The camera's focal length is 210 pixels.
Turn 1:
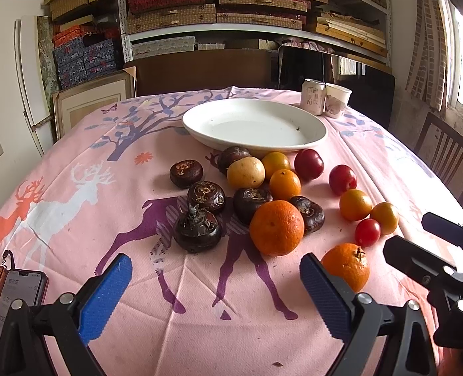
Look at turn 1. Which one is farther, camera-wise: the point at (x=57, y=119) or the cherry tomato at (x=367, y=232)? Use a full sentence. Comparing how far the point at (x=57, y=119) and the cherry tomato at (x=367, y=232) are from the camera, the farther is the point at (x=57, y=119).
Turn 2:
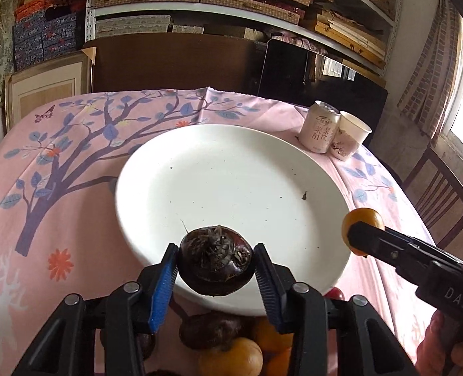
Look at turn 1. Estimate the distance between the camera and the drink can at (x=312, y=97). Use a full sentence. Along the camera's viewing axis, the drink can at (x=312, y=97) is 45.0cm out.
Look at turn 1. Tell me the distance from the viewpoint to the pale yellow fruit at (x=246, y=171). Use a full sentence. The camera is separated from the pale yellow fruit at (x=246, y=171) by 21.4cm.
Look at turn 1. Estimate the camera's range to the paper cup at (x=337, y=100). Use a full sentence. The distance between the lens and the paper cup at (x=337, y=100) is 43.8cm.
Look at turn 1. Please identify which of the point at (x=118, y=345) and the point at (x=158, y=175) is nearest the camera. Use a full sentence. Of the point at (x=118, y=345) and the point at (x=158, y=175), the lower depth value goes to the point at (x=118, y=345).
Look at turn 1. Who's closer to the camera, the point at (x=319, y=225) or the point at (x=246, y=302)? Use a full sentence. Comparing the point at (x=319, y=225) with the point at (x=246, y=302), the nearer to the camera is the point at (x=246, y=302).
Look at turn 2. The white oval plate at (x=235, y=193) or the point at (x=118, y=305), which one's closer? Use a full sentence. Of the point at (x=118, y=305) and the white oval plate at (x=235, y=193), the lower depth value goes to the point at (x=118, y=305).
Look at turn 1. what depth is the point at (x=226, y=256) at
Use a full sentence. The point at (x=226, y=256) appears at a camera distance of 17.3cm.
